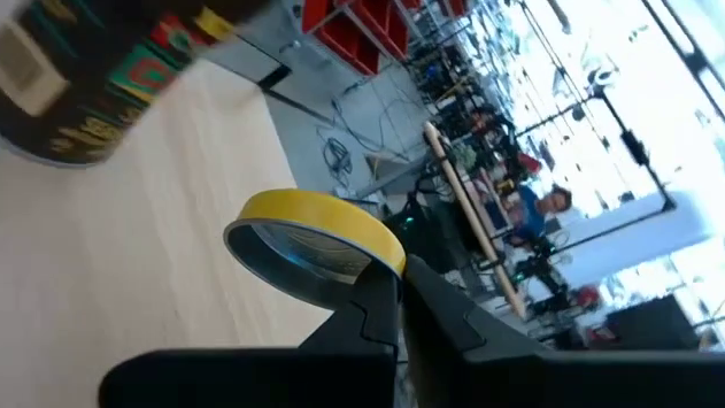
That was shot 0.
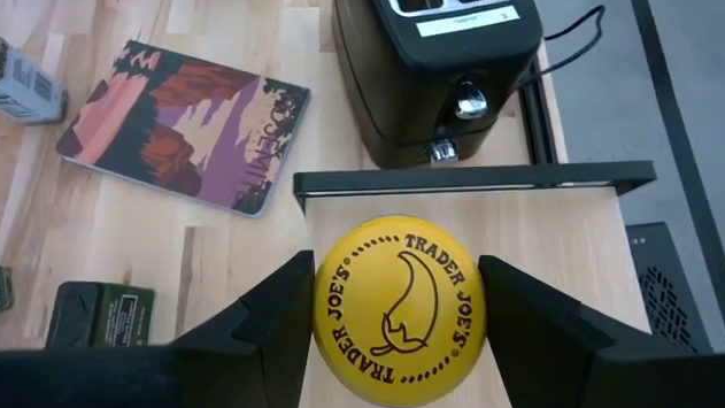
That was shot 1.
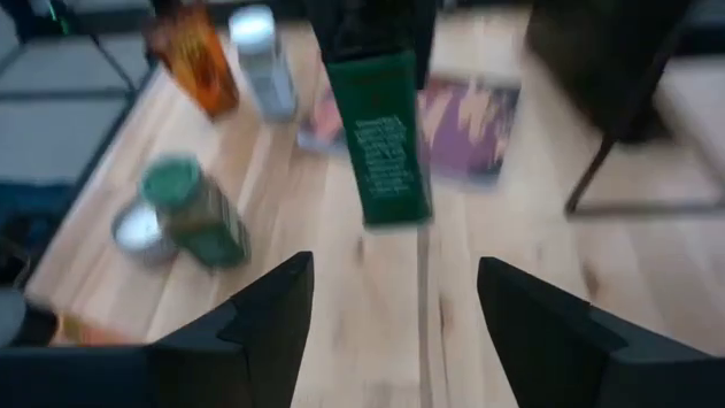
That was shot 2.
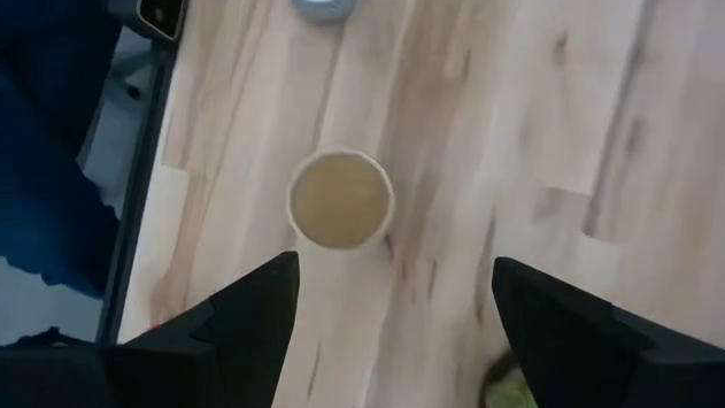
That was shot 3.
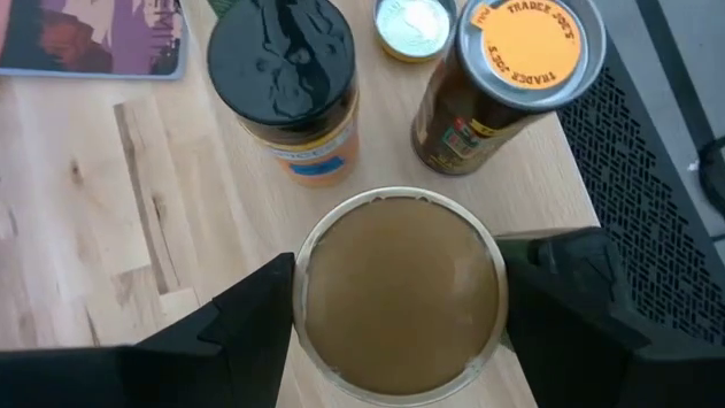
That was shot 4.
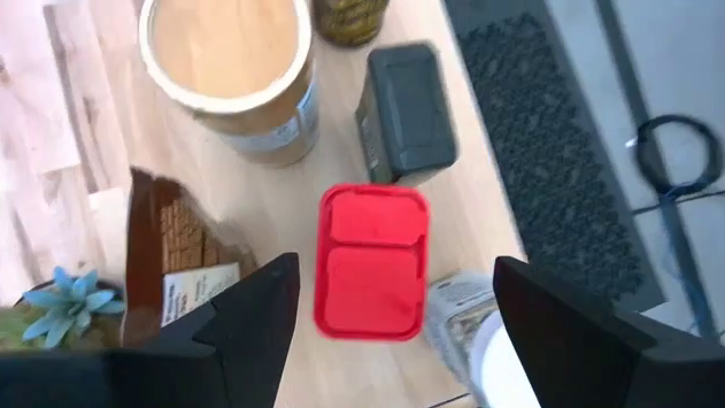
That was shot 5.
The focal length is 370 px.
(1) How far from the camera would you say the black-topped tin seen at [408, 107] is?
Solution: I'd estimate 0.16 m.
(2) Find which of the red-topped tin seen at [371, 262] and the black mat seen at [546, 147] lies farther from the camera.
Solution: The black mat lies farther out.
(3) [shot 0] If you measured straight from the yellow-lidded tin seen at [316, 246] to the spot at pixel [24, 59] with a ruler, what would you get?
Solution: roughly 0.11 m
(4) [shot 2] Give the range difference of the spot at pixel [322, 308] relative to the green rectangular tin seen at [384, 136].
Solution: 0.17 m farther.
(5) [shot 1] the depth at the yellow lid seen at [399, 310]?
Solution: 0.10 m or so.
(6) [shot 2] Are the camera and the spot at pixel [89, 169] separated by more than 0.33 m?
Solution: yes
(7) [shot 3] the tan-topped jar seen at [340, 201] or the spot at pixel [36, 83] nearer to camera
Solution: The tan-topped jar seen at [340, 201] is in front.
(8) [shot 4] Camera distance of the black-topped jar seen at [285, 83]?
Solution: Its depth is about 0.11 m.
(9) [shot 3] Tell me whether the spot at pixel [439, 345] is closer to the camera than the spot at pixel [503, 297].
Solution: no
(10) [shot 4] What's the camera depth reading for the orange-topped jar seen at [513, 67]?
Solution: I'd say 0.12 m.
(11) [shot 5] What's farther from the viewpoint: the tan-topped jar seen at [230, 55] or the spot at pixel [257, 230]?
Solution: My answer is the spot at pixel [257, 230].
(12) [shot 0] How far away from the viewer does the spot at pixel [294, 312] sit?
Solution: Roughly 0.21 m.
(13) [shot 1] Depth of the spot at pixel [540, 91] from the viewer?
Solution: Maybe 0.41 m.
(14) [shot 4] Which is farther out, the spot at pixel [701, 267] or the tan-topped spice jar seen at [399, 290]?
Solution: Looks like the spot at pixel [701, 267].
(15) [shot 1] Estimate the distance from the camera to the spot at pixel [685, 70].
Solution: Estimated at 1.36 m.
